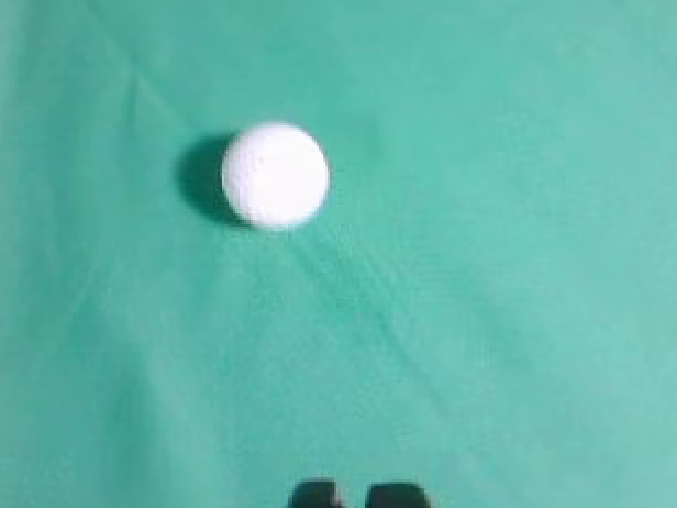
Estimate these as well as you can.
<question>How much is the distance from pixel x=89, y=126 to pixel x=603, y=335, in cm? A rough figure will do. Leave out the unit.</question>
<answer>23</answer>
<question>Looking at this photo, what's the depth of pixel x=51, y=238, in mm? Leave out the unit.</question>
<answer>452</answer>
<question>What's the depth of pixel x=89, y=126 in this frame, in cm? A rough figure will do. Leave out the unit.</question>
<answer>46</answer>
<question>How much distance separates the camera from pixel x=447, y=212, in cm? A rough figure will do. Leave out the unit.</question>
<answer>42</answer>
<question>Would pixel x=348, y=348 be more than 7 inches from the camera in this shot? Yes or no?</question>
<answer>yes</answer>
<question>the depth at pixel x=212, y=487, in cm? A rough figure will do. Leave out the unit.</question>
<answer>40</answer>
